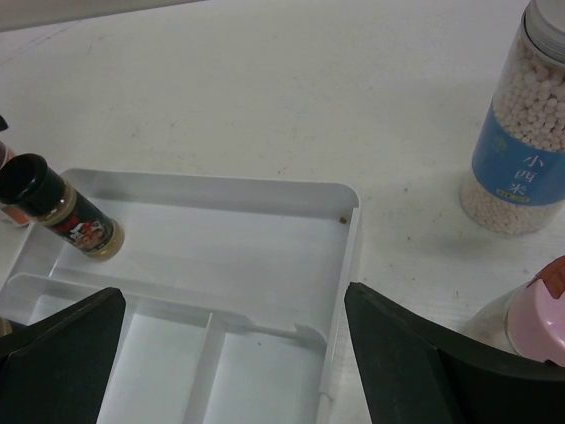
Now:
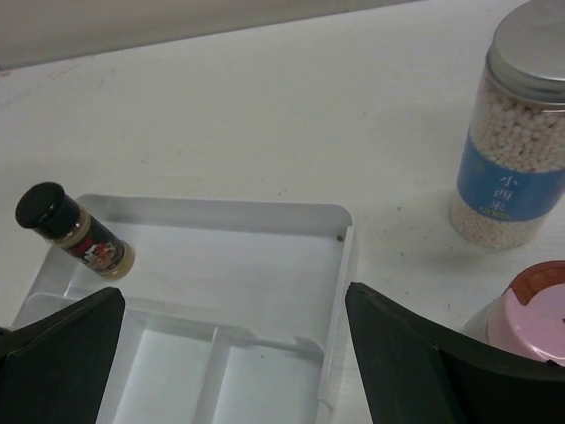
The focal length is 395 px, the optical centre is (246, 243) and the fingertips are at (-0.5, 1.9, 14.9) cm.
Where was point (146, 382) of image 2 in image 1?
[135, 368]
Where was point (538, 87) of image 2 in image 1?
out of view
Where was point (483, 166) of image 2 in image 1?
[506, 144]
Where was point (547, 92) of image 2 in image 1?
out of view
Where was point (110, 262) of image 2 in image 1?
[98, 241]
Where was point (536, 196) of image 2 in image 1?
[560, 178]
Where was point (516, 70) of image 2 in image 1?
[559, 31]
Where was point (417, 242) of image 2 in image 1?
[425, 226]
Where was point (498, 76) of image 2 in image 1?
[536, 40]
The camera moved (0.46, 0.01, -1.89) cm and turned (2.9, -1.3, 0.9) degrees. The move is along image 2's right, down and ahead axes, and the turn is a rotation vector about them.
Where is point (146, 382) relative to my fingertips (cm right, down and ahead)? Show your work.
In image 1: (135, 368)
Lens distortion: small
Corrected for the turn = (135, 368) rotated by (-2.9, 1.3, -0.9) degrees = (145, 391)
Parallax in y = 391 - 382 = 9 px, too small to triangulate
Depth by eye ≈ 30.6 cm
Right of the camera = (x - centre x) × depth / focal length = (146 - 246) × 30.6 / 395 = -7.7 cm
Down from the camera = (y - centre y) × depth / focal length = (382 - 243) × 30.6 / 395 = 10.8 cm
Offset = (right, down, depth) - fingertips = (-7.7, 10.8, 30.6) - (-0.5, 1.9, 14.9) = (-7.2, 8.9, 15.7) cm
Between the fingers? no
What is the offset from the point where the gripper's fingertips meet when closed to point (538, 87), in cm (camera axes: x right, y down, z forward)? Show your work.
In image 1: out of view, so can't triangulate
Depth by eye ≈ 16.4 cm
Right of the camera ≈ 12.3 cm
Down from the camera ≈ -6.6 cm
Offset = (right, down, depth) - fingertips = (12.3, -6.6, 16.4) - (-0.5, 1.9, 14.9) = (12.8, -8.5, 1.5) cm
Between the fingers? no
